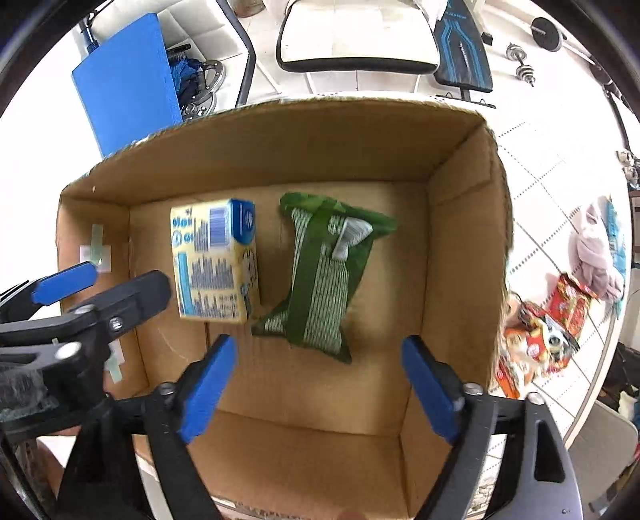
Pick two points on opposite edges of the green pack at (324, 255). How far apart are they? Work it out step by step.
True span ≈ 10.5 cm
Endpoints: (297, 346), (341, 202)
Span in the image = √((341 − 297)² + (346 − 202)²) = 151 px
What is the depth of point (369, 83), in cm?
79.6
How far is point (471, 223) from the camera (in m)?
0.102
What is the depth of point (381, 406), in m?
0.205
